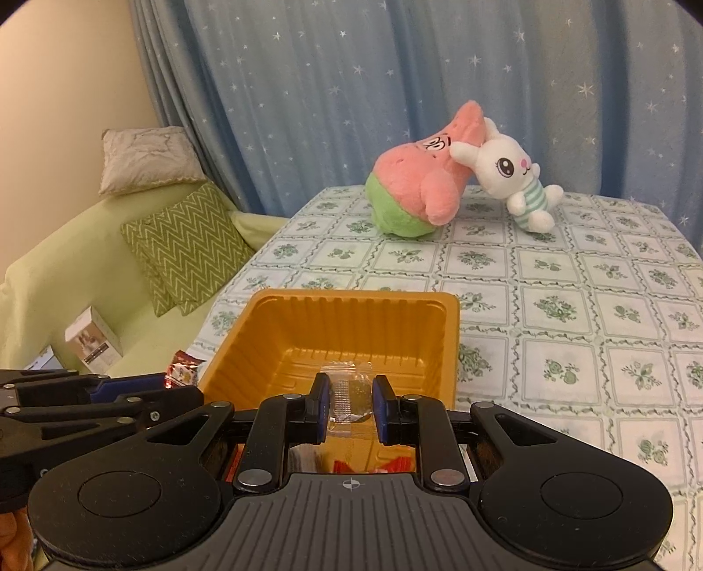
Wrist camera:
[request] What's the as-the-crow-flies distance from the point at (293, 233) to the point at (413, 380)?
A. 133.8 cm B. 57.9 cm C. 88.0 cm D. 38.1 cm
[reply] D.
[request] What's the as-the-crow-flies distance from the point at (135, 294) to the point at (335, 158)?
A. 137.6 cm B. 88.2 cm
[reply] B.
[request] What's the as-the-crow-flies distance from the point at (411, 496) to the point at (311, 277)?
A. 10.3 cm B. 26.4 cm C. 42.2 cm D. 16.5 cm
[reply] C.
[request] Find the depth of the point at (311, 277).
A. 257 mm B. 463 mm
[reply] B.
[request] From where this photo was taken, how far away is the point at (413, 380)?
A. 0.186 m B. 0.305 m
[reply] B.
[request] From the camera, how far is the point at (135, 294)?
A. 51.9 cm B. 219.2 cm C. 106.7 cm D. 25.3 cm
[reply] C.
